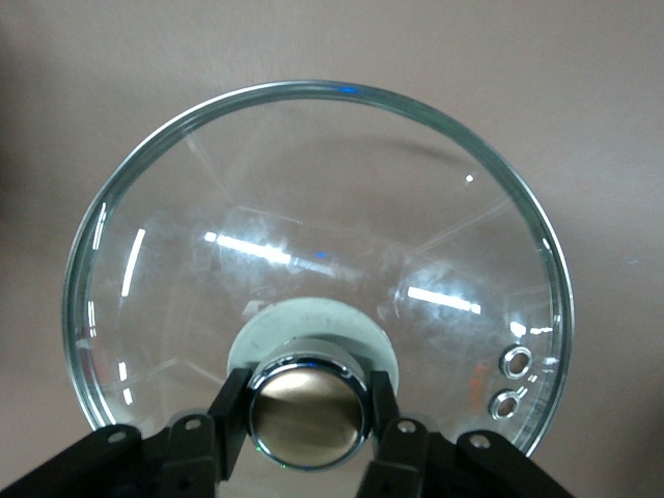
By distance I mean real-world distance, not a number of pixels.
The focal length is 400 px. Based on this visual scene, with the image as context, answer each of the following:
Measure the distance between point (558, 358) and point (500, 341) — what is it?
0.046 m

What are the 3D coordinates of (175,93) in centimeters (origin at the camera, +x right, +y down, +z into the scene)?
(-12.0, -12.0, 30.0)

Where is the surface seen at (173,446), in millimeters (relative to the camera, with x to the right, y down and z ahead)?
(-42, 50, 104)

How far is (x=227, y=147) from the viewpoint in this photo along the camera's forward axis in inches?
11.26

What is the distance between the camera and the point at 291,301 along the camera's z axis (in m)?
0.164

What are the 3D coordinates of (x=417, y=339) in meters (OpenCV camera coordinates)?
(0.054, 0.056, 0.262)

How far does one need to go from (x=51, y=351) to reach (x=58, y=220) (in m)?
0.125

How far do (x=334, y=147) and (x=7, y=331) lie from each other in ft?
1.117

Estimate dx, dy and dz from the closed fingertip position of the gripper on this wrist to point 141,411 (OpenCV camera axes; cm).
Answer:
(-9.7, 2.5, 5.7)

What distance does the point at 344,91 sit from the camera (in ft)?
0.559

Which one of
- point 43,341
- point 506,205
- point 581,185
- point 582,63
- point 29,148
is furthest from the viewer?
point 43,341

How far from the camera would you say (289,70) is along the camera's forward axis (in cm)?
29.1

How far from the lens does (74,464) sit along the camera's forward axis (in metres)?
0.095

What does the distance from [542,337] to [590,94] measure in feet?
0.608

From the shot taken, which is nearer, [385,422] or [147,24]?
[385,422]

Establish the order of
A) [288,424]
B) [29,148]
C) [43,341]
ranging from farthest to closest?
[43,341]
[29,148]
[288,424]

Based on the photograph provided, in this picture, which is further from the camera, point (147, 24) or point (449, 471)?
point (147, 24)

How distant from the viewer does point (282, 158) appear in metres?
0.283

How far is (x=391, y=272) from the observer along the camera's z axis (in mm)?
277

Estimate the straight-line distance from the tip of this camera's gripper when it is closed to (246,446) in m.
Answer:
0.248

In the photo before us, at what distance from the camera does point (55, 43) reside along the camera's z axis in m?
0.297

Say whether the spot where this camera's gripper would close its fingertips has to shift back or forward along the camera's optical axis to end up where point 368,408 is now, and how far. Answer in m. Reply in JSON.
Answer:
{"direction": "back", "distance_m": 0.027}

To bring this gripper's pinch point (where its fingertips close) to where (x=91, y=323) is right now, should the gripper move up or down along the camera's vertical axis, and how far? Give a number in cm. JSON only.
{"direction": "up", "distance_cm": 2.8}

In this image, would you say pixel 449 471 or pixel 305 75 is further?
pixel 305 75

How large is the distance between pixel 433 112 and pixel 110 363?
202 mm

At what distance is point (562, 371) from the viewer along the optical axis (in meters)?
0.194

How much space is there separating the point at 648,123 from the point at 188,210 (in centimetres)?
32.8
